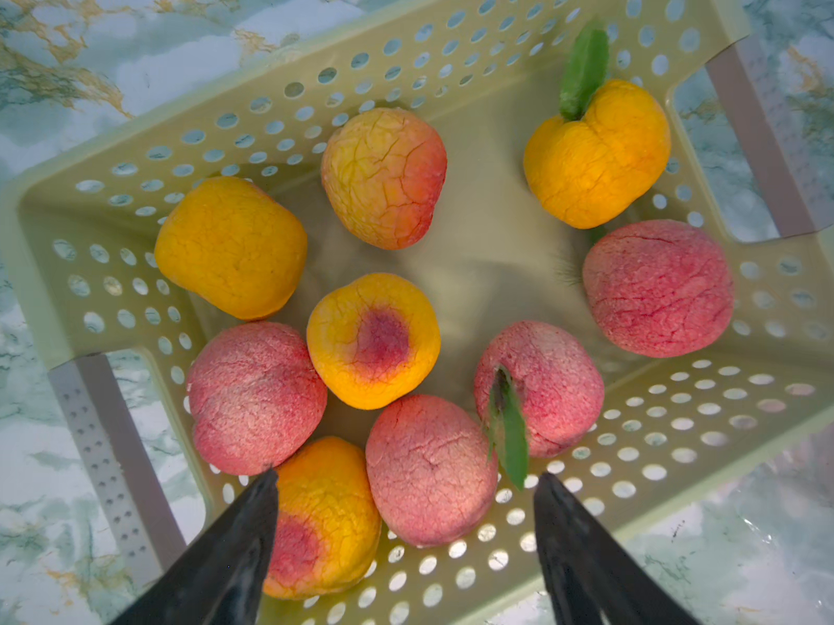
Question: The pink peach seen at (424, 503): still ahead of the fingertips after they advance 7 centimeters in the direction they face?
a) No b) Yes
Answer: a

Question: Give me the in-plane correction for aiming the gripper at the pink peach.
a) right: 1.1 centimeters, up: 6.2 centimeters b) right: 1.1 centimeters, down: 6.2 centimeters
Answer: b

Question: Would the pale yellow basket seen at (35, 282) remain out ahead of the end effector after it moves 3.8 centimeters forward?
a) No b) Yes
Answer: b

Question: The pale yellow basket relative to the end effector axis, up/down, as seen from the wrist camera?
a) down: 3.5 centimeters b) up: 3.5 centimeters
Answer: b

